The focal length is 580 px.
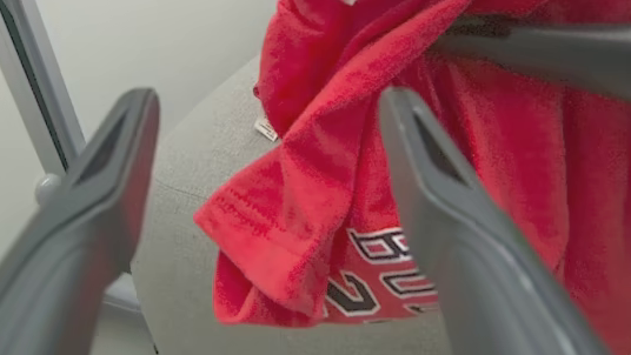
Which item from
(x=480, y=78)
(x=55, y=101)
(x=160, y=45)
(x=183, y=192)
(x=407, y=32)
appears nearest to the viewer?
(x=407, y=32)

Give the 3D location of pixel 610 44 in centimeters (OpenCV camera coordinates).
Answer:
(8.1, -3.7, 15.8)

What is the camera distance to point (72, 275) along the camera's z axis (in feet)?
0.245

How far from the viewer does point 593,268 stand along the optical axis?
0.643ft

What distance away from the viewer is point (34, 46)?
67.6cm

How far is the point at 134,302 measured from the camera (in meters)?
0.779

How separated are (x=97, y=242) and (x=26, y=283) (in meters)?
0.011

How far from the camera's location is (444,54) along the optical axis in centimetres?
17.6

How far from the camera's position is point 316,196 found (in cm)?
17.1

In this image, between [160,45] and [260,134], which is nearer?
[260,134]

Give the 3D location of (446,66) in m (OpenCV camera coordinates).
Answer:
(0.041, -0.035, 0.178)

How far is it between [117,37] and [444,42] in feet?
2.334

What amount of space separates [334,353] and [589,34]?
1.093 ft

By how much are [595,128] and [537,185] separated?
26 millimetres

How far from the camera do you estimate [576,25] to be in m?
0.165

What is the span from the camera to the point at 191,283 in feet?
1.650

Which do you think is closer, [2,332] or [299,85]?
[2,332]

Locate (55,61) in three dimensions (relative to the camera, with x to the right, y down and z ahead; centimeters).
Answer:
(-33.2, -14.6, 70.8)

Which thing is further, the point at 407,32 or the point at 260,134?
the point at 260,134

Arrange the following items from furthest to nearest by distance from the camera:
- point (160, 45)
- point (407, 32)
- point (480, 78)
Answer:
point (160, 45) → point (480, 78) → point (407, 32)

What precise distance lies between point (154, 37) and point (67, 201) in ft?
2.715

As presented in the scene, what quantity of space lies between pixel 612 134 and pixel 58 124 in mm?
703

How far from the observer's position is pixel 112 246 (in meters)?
0.085
